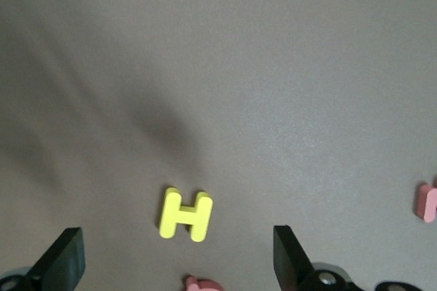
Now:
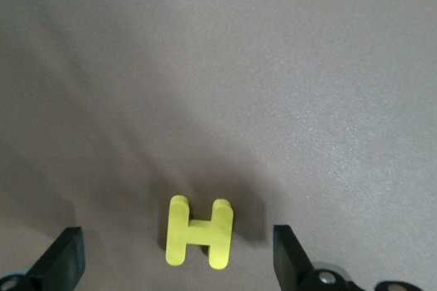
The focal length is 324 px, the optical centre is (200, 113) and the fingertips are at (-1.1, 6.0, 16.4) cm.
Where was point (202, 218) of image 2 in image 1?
[189, 204]
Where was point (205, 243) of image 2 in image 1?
[190, 223]
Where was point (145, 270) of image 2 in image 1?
[142, 242]
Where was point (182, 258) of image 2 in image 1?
[171, 233]
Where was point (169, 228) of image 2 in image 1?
[164, 211]
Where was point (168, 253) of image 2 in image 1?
[162, 229]
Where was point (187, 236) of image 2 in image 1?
[177, 217]
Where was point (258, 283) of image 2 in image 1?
[223, 254]
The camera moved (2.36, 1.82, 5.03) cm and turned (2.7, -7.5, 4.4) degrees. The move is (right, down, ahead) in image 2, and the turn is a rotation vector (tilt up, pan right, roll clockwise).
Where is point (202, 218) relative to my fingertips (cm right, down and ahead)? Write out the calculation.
In image 1: (189, 204)
Lens distortion: small
Without the rotation = (189, 204) rotated by (-2.7, 7.5, -4.4) degrees = (239, 220)
Shift in x = 239 - 202 = 37 px
Pixels from centre = 239 - 200 = 39 px
Depth = (focal length × move right - pixels from centre × move ahead) / shift = (324 × 2.36 - 39 × 5.03) / 37 = (764.64 - 196.17) / 37 = 568.47 / 37 = 15.4 cm
Right of the camera = (x - centre x) × depth / focal length = (202 - 200) × 15.4 / 324 = 0.1 cm
Down from the camera = (y - centre y) × depth / focal length = (218 - 113) × 15.4 / 324 = 5.0 cm
From the fingertips = (right, down, depth) - fingertips = (0.1, 5.0, 15.4) - (-1.1, 6.0, 16.4) = (1.2, -1.0, -1.0) cm
Between the fingers? maybe
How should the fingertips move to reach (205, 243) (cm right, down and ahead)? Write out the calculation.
In image 1: (190, 223)
Lens distortion: small
Without the rotation = (190, 223) rotated by (-2.7, 7.5, -4.4) degrees = (242, 240)
Shift in x = 242 - 205 = 37 px
Pixels from centre = 242 - 200 = 42 px
Depth = (focal length × move right - pixels from centre × move ahead) / shift = (324 × 2.36 - 42 × 5.03) / 37 = (764.64 - 211.26) / 37 = 553.38 / 37 = 15.0 cm
Right of the camera = (x - centre x) × depth / focal length = (205 - 200) × 15.0 / 324 = 0.2 cm
Down from the camera = (y - centre y) × depth / focal length = (243 - 113) × 15.0 / 324 = 6.0 cm
From the fingertips = (right, down, depth) - fingertips = (0.2, 6.0, 15.0) - (-1.1, 6.0, 16.4) = (1.3, 0.0, -1.4) cm
Between the fingers? yes
